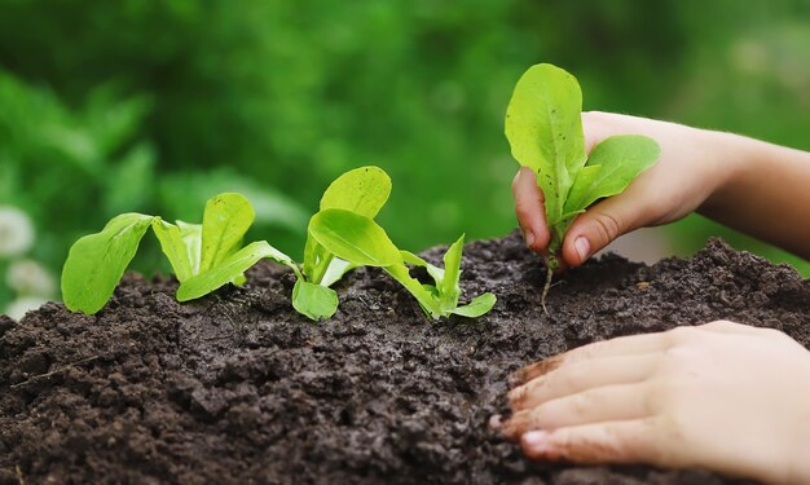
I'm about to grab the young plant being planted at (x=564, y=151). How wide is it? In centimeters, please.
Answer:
Just about 6.3cm.
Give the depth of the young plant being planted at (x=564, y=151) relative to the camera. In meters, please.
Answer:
Roughly 0.759m.
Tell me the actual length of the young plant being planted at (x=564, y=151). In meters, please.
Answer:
I'd say 0.125m.
